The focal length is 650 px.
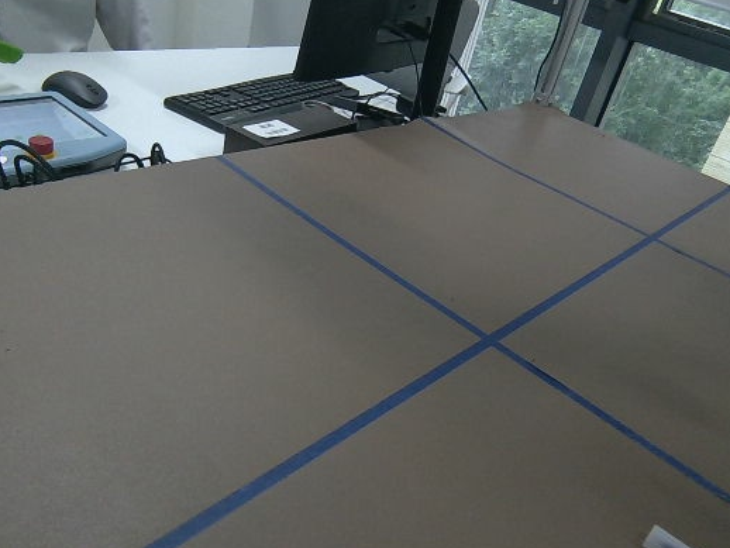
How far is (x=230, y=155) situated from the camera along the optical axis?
783 mm

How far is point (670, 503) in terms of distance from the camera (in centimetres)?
45.2

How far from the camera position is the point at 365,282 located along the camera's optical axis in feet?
2.00

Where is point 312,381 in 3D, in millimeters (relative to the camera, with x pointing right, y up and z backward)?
(-39, -78, -477)

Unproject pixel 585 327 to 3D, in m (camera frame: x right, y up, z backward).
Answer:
(0.211, -0.051, -0.628)

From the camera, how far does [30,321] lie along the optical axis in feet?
1.52

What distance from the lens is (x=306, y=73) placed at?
981 millimetres

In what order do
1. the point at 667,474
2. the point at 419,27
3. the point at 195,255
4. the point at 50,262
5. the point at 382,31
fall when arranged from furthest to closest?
the point at 419,27
the point at 382,31
the point at 195,255
the point at 50,262
the point at 667,474

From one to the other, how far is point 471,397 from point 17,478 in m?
0.31

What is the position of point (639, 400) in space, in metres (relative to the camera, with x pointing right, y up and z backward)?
(0.228, -0.105, -0.546)

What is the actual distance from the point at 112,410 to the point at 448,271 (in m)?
0.36

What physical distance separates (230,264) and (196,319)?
8.9cm

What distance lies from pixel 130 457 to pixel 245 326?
0.15 metres

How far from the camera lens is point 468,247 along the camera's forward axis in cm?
71.7

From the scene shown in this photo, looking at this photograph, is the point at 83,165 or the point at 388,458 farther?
the point at 83,165

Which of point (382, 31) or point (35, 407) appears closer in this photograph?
point (35, 407)

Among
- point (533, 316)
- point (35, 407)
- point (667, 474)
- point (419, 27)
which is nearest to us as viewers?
point (35, 407)

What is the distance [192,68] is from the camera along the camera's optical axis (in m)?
1.37

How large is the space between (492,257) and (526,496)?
32.7 centimetres

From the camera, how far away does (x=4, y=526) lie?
1.086 feet

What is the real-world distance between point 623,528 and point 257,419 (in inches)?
9.79

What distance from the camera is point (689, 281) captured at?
770 mm

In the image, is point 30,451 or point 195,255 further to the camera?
point 195,255
